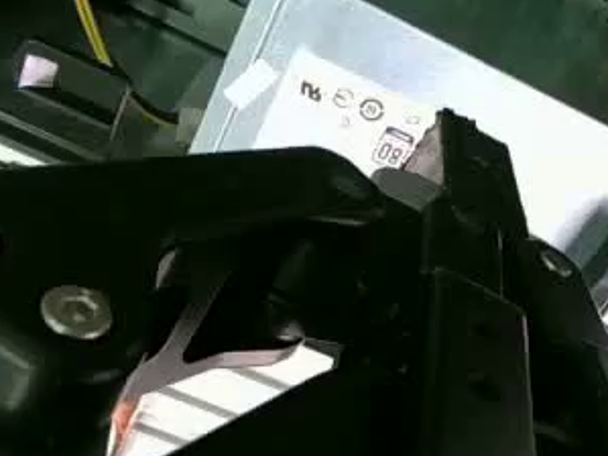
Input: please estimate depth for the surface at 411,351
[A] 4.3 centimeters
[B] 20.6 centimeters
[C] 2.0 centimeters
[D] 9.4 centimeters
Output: D
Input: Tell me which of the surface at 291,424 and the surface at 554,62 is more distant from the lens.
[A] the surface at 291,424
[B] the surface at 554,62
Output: B
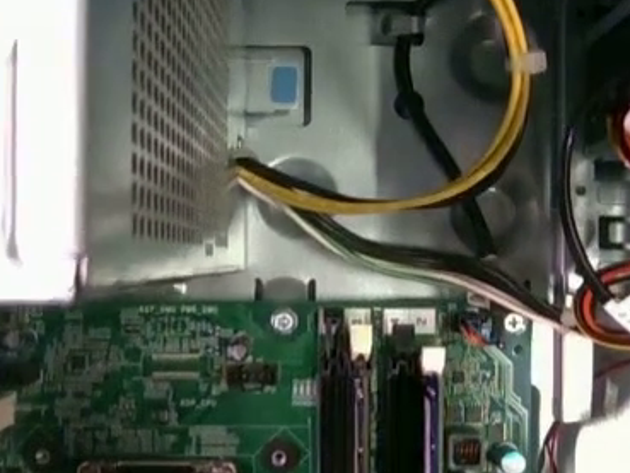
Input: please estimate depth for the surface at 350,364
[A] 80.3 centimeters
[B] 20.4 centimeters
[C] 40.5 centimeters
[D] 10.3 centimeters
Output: B
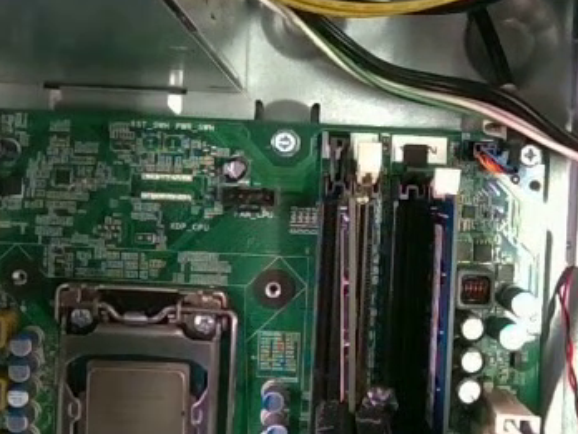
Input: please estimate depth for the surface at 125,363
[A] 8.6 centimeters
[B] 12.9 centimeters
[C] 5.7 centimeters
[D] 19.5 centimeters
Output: D
